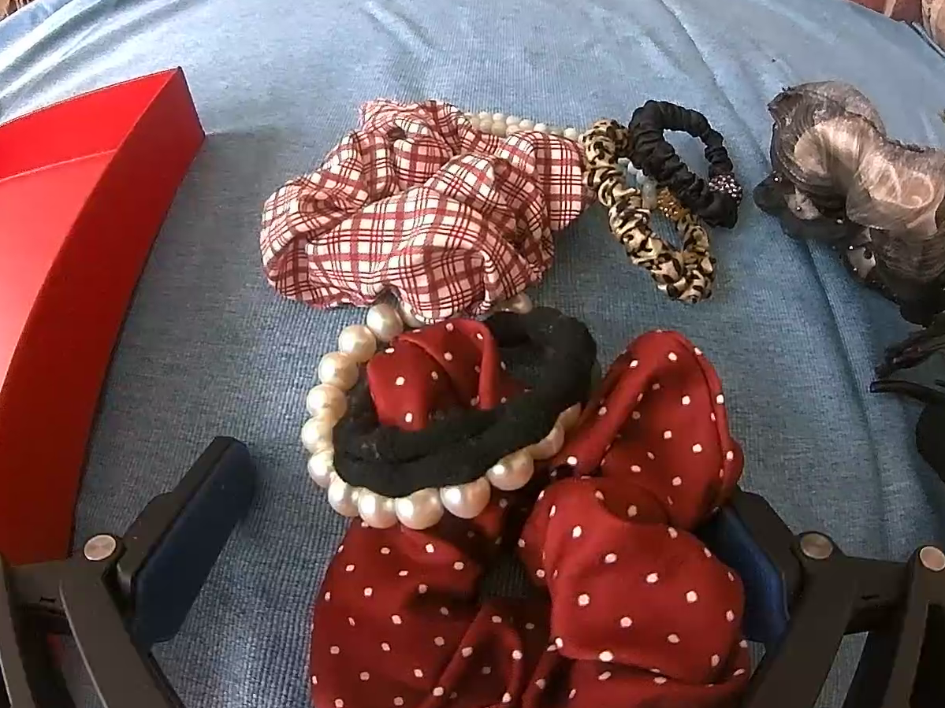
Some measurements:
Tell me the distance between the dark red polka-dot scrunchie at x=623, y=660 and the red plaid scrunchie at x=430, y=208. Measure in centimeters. approximately 9.9 centimeters
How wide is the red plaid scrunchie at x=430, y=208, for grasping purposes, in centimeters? approximately 8.0 centimeters
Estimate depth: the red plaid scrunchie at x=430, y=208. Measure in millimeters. approximately 110 millimeters
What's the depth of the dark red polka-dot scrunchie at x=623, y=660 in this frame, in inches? approximately 2.2 inches
